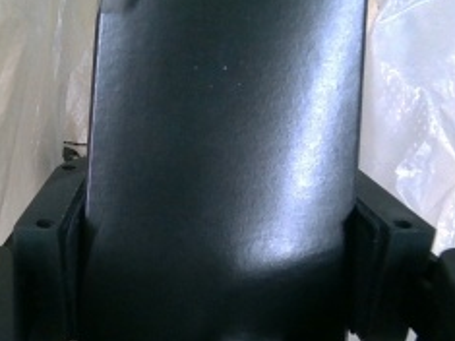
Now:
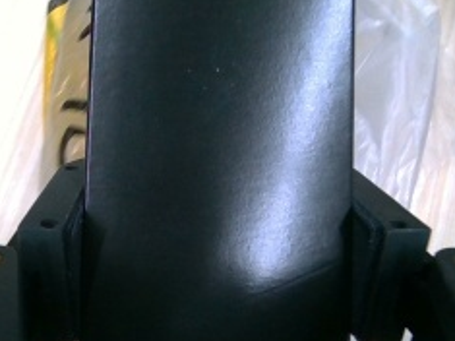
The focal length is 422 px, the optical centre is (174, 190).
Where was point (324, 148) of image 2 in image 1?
moved
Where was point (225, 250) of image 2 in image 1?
moved
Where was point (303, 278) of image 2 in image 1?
moved
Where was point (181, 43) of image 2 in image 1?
moved
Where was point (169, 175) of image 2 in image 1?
moved
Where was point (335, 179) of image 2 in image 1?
moved
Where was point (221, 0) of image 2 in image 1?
moved
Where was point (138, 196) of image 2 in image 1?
moved
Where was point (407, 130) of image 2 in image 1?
out of view
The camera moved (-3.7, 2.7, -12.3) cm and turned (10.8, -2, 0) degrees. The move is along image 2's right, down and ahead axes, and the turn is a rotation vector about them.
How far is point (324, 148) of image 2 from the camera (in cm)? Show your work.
Same point in image 1: it moved, so can't triangulate
Depth ≈ 8.7 cm
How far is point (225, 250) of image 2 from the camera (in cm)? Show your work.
Same point in image 1: it moved, so can't triangulate
Depth ≈ 8.6 cm
